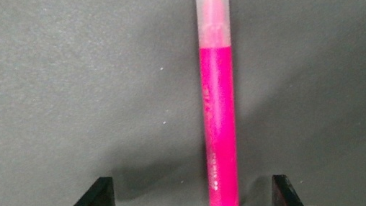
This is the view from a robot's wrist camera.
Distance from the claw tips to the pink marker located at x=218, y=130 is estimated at 5 centimeters.
